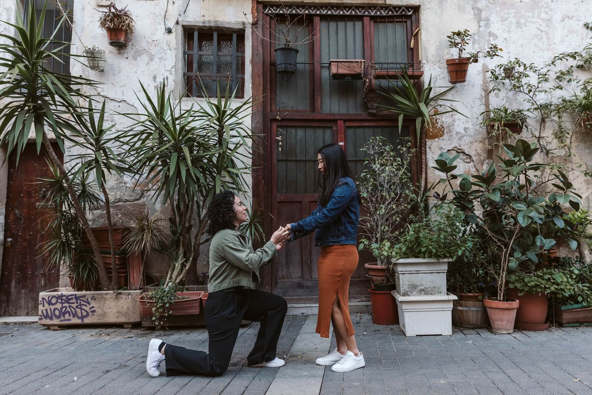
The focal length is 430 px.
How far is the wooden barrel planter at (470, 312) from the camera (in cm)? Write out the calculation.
Edge pixels: (451, 314), (487, 314)
Real size ≈ 35.9 cm
Apparent size = 487 - 451 = 36 px
Depth = focal length · real size / apparent size = 430 · 35.9 / 36 = 428.8 cm
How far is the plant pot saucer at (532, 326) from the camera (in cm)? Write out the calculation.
Edge pixels: (514, 326), (548, 326)
Real size ≈ 33.9 cm
Apparent size = 548 - 514 = 34 px
Depth = focal length · real size / apparent size = 430 · 33.9 / 34 = 428.7 cm
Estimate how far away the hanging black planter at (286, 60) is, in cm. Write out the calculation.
Edge pixels: (286, 47), (286, 74)
Real size ≈ 33.9 cm
Apparent size = 74 - 47 = 27 px
Depth = focal length · real size / apparent size = 430 · 33.9 / 27 = 539.9 cm
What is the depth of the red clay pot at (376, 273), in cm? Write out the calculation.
Edge pixels: (373, 262), (373, 288)
Real size ≈ 27.9 cm
Apparent size = 288 - 262 = 26 px
Depth = focal length · real size / apparent size = 430 · 27.9 / 26 = 461.4 cm
